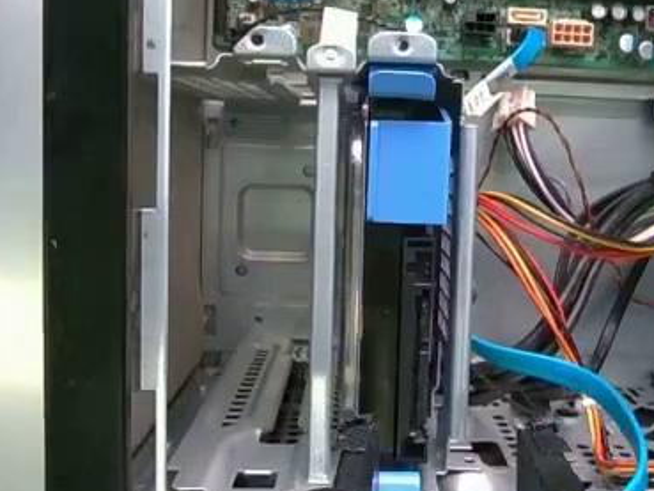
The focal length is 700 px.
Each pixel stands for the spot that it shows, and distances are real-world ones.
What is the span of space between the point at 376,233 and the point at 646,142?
0.203 metres

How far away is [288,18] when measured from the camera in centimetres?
30.9

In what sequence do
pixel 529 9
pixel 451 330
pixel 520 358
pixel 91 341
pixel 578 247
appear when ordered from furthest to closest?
pixel 529 9
pixel 578 247
pixel 520 358
pixel 451 330
pixel 91 341

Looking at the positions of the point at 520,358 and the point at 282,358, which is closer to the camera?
the point at 520,358

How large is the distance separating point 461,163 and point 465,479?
0.340ft

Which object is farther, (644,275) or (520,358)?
(644,275)

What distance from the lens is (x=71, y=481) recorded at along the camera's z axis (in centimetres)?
17.5

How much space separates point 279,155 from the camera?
334 millimetres

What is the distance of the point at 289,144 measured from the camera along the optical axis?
0.333 meters

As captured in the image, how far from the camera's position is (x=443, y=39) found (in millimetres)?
309

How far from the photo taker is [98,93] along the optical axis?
6.38 inches

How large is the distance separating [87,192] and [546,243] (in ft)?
0.688

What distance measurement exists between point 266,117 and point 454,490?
0.622 feet

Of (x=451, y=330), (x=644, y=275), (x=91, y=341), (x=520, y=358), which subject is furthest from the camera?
(x=644, y=275)

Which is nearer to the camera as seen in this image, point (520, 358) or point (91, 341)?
point (91, 341)

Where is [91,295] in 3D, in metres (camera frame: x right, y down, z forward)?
(-0.054, 0.011, 0.169)

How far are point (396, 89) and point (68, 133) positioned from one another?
0.077 meters

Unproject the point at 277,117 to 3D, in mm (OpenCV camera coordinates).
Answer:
(-23, -60, 331)

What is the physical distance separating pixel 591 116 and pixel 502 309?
102 mm

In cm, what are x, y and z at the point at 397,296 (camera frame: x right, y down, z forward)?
(1.9, 1.4, 18.8)

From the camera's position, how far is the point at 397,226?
18.4cm

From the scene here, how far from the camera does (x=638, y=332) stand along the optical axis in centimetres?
33.9

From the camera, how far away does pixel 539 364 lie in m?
0.221
